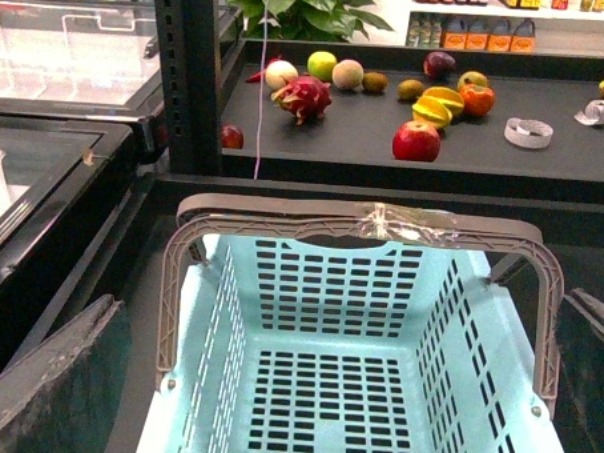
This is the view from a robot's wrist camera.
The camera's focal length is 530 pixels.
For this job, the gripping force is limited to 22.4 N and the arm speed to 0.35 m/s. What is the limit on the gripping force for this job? 22.4 N
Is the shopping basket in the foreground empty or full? The visible interior of the shopping basket is empty.
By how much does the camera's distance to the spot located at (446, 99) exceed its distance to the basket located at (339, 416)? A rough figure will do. 0.69 m
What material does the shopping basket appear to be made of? Perforated plastic
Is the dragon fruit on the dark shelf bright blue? No, the dragon fruit is reddish pink.
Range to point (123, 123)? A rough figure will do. 0.87 m
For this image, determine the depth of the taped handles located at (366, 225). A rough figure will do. 0.38 m
